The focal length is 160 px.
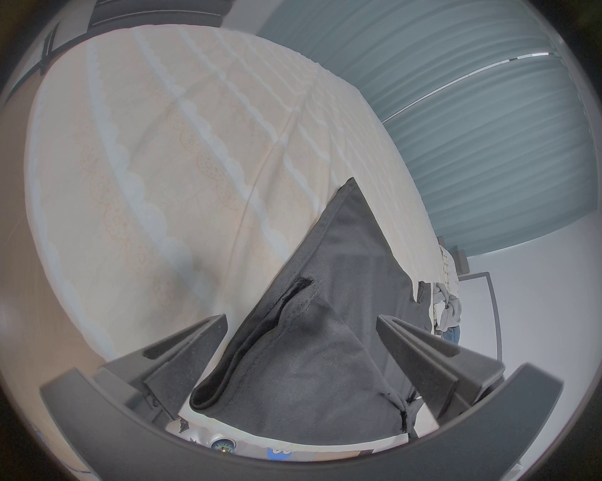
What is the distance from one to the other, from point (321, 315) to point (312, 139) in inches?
9.29

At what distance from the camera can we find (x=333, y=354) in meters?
0.130

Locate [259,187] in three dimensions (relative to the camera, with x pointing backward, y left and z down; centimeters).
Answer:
(-13.8, 3.6, -4.7)

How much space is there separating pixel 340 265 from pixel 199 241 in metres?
0.140

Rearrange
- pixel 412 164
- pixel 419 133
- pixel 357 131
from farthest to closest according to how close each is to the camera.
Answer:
pixel 412 164 > pixel 419 133 > pixel 357 131

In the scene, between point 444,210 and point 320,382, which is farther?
point 444,210

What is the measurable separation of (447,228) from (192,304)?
2.132 meters

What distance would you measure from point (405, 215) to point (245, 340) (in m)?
0.549

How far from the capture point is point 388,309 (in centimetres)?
22.7

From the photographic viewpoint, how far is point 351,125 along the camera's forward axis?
38.2 centimetres

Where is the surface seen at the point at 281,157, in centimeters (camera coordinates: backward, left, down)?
(-16.7, 2.0, -9.2)

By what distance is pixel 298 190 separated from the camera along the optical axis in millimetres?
175

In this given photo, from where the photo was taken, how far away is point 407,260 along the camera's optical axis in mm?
370

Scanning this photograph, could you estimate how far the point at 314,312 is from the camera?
0.422 feet

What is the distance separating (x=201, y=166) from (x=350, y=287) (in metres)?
0.190

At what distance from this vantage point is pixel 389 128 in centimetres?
111.5

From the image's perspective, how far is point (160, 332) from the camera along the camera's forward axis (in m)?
0.070

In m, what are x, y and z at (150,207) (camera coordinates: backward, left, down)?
(-0.081, 0.097, -0.021)

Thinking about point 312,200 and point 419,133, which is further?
point 419,133

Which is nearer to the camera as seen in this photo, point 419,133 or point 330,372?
point 330,372

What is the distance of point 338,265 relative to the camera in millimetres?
176

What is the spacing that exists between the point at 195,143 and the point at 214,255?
0.314ft

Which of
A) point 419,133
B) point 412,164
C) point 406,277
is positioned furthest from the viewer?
point 412,164
